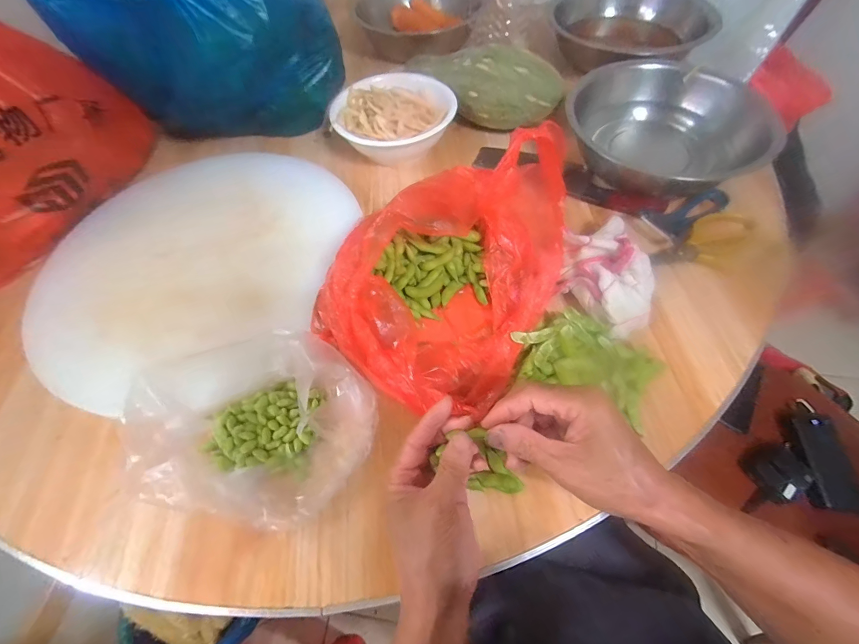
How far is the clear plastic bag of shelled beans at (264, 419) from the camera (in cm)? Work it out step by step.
Edges: (122, 420), (377, 420)
Actual size: about 24.3 cm
Apparent size = 377 - 122 = 255 px
Focal length: about 370 px
Depth = focal length * actual size / apparent size = 370 * 24.3 / 255 = 35.3 cm
